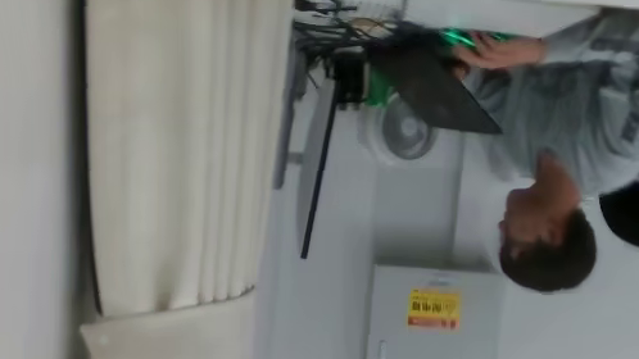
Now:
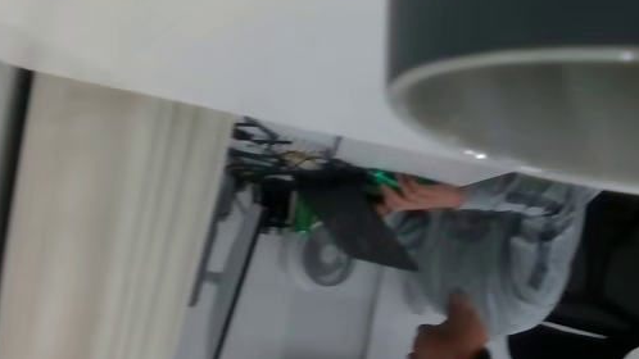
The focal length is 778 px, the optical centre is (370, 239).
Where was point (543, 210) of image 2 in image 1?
[632, 55]
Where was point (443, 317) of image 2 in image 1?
[532, 180]
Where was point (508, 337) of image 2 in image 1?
[603, 196]
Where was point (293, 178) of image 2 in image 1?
[363, 49]
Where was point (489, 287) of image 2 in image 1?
[580, 144]
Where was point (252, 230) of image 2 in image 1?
[328, 106]
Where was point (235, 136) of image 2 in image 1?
[298, 7]
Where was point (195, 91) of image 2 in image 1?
out of view
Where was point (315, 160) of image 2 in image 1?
[384, 26]
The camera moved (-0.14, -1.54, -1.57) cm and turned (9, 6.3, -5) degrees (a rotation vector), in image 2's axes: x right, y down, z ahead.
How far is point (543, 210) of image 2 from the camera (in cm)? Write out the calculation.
Same point in image 1: (632, 55)
Lens distortion: small
With the camera's turn undone = (632, 55) rotated by (-9, -6.3, 5) degrees = (544, 202)
Disparity in y = 202 - 210 = -8 px, too small to triangulate
Depth by eye ≈ 165.7 cm
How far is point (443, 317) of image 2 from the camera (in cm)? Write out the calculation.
Same point in image 1: (532, 180)
Lens distortion: small
With the camera's turn undone = (532, 180) rotated by (-9, -6.3, 5) degrees = (444, 313)
Disparity in y = 313 - 317 = -4 px, too small to triangulate
Depth by eye ≈ 198.1 cm
